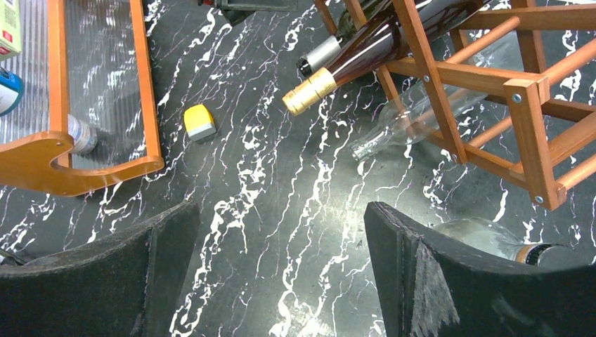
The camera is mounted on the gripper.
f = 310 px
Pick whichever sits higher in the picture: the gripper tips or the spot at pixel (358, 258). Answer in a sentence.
In the picture, the gripper tips appear higher than the spot at pixel (358, 258).
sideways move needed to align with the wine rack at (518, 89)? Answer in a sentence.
In the left-right direction, the wine rack at (518, 89) is displaced from the claw by 17.0 cm to the right.
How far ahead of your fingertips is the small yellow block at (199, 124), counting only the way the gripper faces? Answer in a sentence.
Projected onto the approach axis, the distance from the fingertips to the small yellow block at (199, 124) comes to 29.9 cm.
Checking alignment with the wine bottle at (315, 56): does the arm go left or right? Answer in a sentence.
From the hand's current position, the wine bottle at (315, 56) is to the right.
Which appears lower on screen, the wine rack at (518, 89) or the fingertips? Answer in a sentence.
The fingertips are lower in the frame.
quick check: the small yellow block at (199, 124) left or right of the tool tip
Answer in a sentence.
The side of the gripper that the small yellow block at (199, 124) is on is the left.
